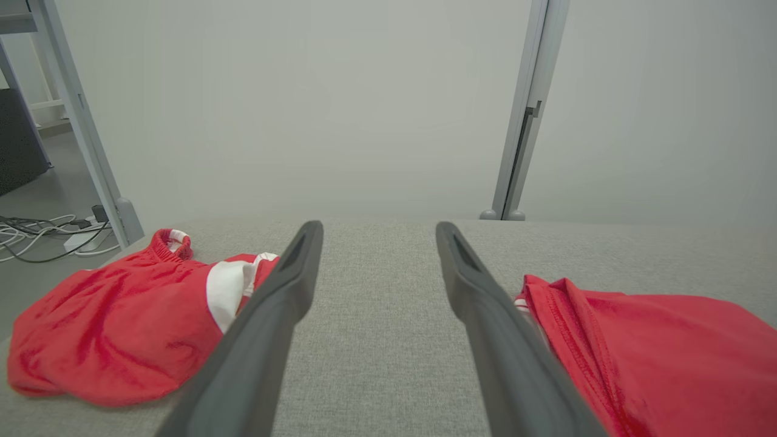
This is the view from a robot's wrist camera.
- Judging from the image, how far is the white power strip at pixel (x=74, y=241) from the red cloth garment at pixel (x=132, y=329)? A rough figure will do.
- 49 inches
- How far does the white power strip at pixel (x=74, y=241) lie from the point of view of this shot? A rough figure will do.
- 40 inches
